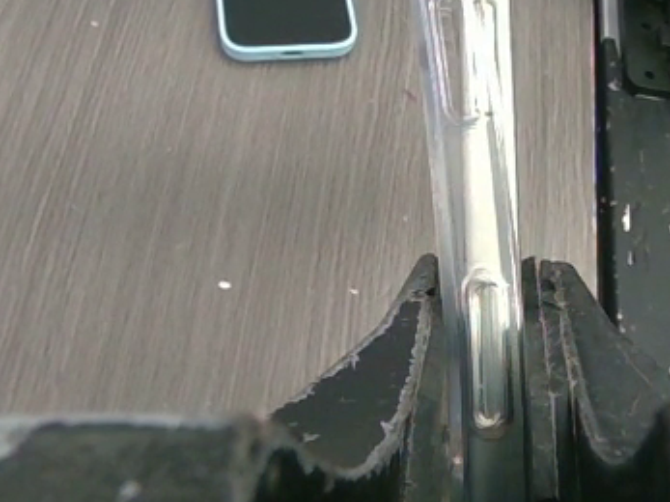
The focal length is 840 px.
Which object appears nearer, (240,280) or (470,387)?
(470,387)

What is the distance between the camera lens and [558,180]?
46.5 centimetres

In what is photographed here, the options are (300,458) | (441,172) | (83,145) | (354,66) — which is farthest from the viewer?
(354,66)

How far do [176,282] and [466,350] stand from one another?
1.097 feet

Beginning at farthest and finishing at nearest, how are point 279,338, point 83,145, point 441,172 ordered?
point 83,145
point 279,338
point 441,172

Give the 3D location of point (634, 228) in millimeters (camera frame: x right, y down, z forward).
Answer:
(169, -11, 454)

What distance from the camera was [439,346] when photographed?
0.104 m

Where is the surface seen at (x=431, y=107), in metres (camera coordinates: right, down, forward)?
(0.013, -0.020, 0.114)

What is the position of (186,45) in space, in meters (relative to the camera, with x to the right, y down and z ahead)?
(-0.081, -0.116, 0.488)

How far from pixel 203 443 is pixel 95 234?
1.367ft

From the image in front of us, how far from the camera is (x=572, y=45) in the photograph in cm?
50.8

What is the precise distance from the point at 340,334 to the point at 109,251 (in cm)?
11.8

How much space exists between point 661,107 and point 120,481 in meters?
0.509

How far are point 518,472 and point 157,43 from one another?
42.8cm

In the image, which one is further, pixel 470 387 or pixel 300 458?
pixel 470 387

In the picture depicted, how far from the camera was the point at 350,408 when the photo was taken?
0.275 feet

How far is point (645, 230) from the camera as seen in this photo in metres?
0.453

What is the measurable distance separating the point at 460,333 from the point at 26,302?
350 mm

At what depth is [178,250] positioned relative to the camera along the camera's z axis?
1.432ft

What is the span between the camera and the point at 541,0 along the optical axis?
52.1 centimetres

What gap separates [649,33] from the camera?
1.642ft

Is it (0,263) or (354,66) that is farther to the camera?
(354,66)

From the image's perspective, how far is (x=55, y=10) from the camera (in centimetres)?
49.3
